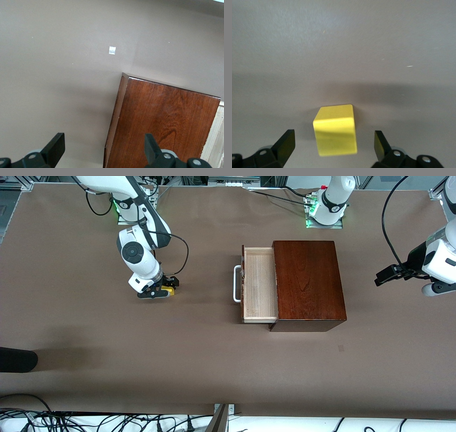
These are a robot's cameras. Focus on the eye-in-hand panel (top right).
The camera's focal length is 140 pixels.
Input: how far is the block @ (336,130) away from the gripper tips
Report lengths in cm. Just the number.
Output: 1.3
